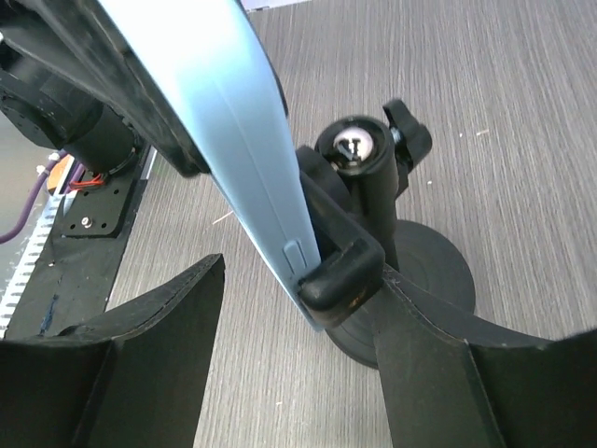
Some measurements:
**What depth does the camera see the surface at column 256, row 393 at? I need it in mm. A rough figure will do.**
263 millimeters

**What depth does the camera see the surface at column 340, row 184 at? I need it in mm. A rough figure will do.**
112 millimeters

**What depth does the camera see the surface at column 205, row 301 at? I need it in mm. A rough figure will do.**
123 millimeters

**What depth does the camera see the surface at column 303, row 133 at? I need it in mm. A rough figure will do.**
367 millimeters

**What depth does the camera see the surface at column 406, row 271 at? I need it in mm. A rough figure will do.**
268 millimeters

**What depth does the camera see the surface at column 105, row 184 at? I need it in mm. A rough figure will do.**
394 millimeters

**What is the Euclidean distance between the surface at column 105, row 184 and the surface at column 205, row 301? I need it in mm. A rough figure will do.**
332 millimeters

